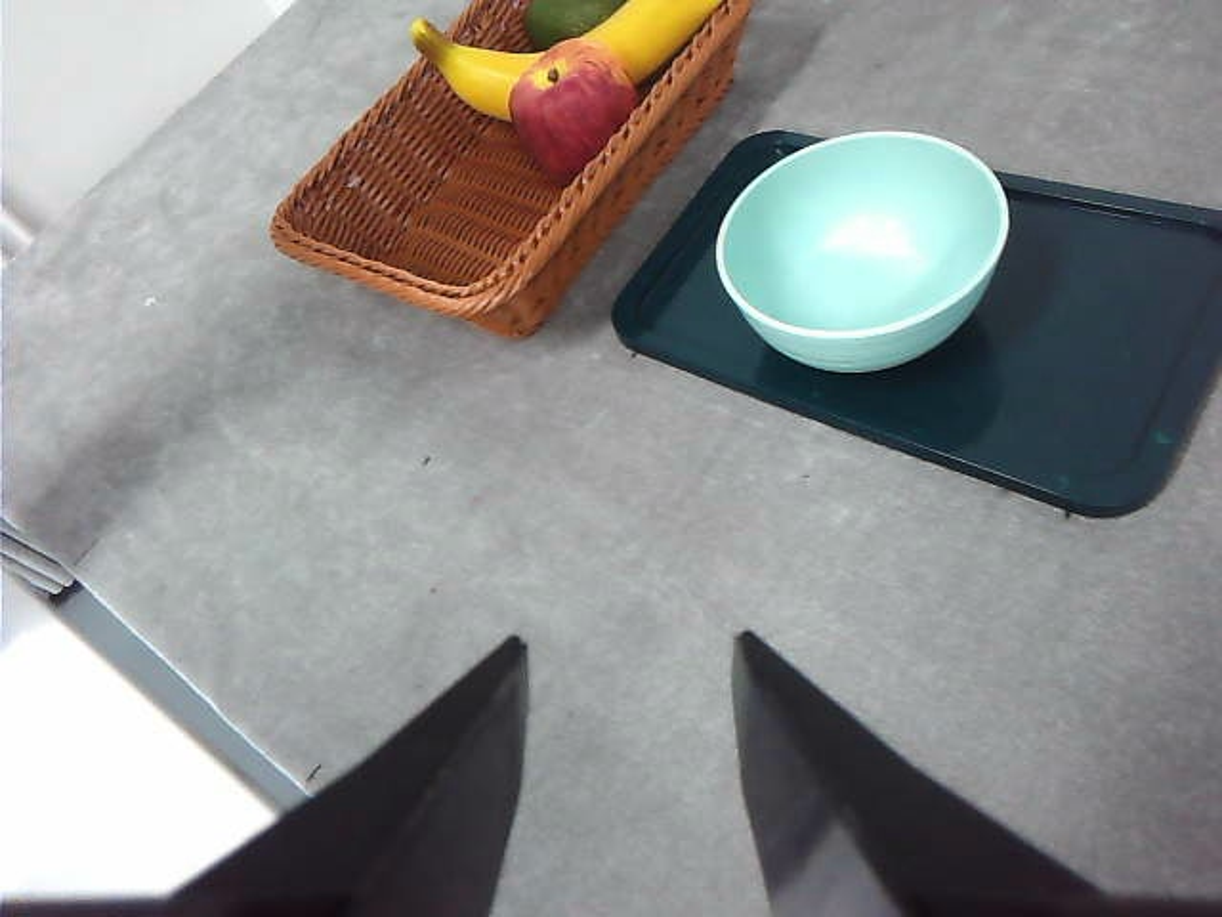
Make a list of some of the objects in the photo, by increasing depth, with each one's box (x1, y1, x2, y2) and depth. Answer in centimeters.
- black tray: [613, 132, 1222, 516], 36.2 cm
- mint green bowl: [716, 132, 1008, 373], 42.2 cm
- red apple: [510, 38, 638, 181], 46.1 cm
- yellow banana: [411, 0, 722, 120], 49.5 cm
- brown wicker basket: [271, 0, 750, 336], 55.6 cm

